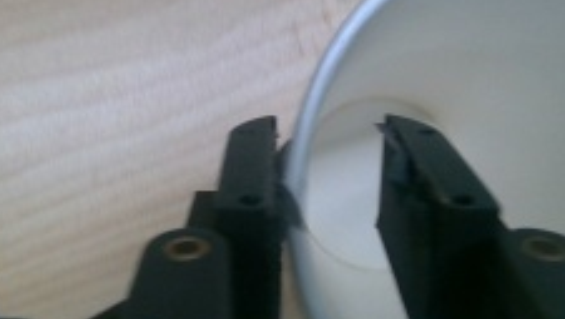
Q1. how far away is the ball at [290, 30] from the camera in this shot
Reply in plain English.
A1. This image doesn't seem to have a ball in it.

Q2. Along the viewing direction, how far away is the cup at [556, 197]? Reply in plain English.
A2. Roughly 18.1 centimetres.

